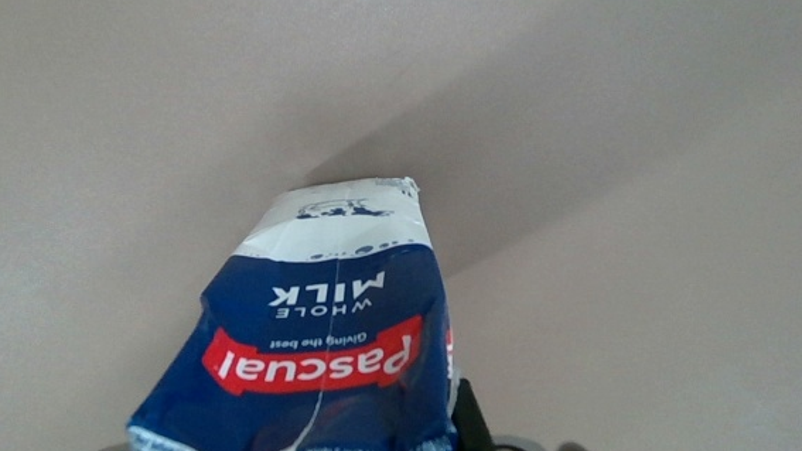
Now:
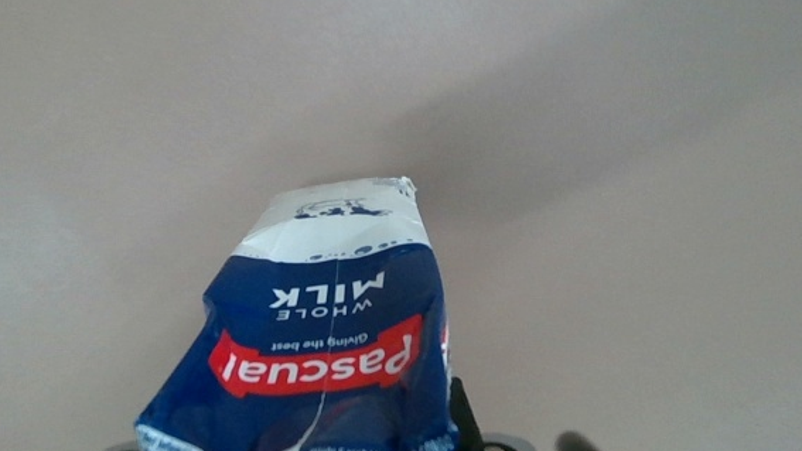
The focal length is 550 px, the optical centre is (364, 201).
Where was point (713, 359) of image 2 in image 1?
[747, 342]
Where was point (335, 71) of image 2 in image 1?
[273, 29]
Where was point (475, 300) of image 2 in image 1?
[464, 293]
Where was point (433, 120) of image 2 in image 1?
[396, 81]
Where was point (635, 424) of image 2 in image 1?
[660, 423]
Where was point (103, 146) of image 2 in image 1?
[3, 141]
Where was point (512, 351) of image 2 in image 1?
[511, 349]
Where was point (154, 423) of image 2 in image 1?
on the gripper
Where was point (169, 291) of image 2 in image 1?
[101, 309]
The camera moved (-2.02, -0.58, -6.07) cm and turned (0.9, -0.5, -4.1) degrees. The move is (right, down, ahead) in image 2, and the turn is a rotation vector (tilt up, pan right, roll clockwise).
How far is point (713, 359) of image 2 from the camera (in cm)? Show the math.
Match in image 1: (747, 342)
Lens distortion: small
Corrected for the turn = (747, 342) rotated by (-0.9, 0.5, 4.1) degrees = (744, 380)
Shift in x = 744 - 713 = 31 px
Pixels from centre = 744 - 364 = 380 px
Depth = (focal length * move right - pixels from centre * move ahead) / shift = (550 * (-2.02) - 380 * (-6.07)) / 31 = (-1111 - (-2306.6)) / 31 = 1195.6 / 31 = 38.6 cm
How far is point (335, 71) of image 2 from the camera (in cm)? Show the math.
Match in image 1: (273, 29)
Lens distortion: small
Corrected for the turn = (273, 29) rotated by (-0.9, 0.5, 4.1) degrees = (290, 33)
Shift in x = 290 - 335 = -45 px
Pixels from centre = 290 - 364 = -74 px
Depth = (focal length * move right - pixels from centre * move ahead) / shift = (550 * (-2.02) - (-74) * (-6.07)) / (-45) = (-1111 - 449.18) / (-45) = -1560.18 / (-45) = 34.7 cm
